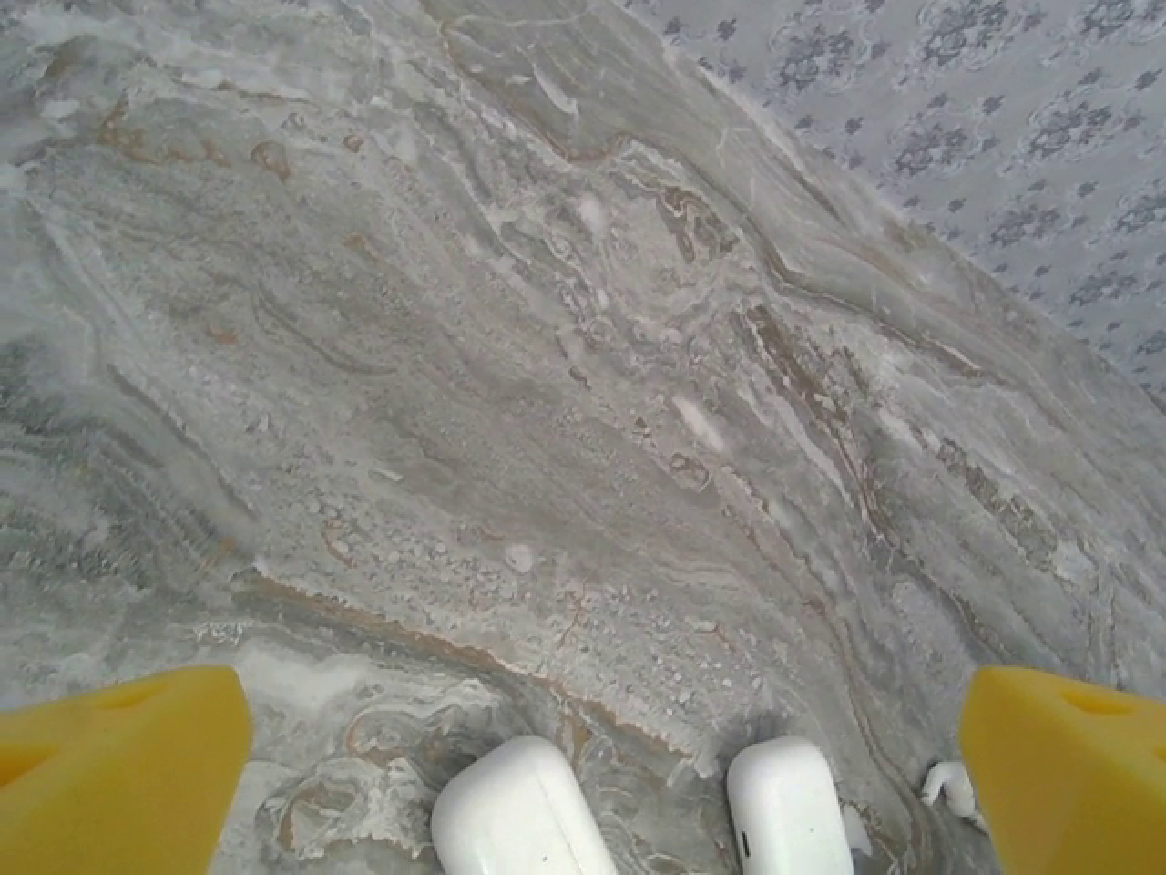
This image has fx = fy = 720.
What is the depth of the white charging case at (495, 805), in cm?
21.2
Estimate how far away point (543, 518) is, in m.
0.262
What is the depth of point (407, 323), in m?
0.259
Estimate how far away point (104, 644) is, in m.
0.178
